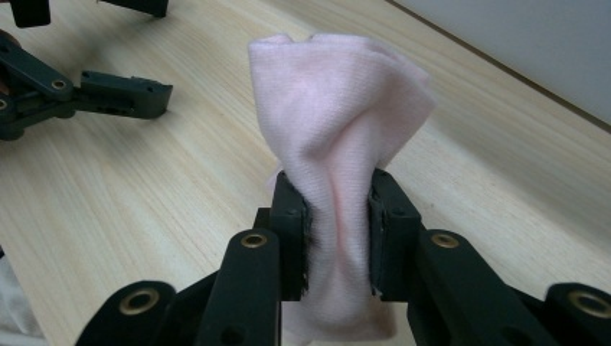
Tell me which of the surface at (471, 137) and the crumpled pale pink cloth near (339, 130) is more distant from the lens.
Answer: surface at (471, 137)
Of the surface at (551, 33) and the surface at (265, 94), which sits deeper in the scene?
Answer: surface at (551, 33)
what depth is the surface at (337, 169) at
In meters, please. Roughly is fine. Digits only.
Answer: 0.08
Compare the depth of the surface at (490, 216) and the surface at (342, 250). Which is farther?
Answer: surface at (490, 216)
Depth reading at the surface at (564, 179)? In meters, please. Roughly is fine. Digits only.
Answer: 0.12
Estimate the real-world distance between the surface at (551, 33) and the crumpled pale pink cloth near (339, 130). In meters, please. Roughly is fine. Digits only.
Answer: 0.10
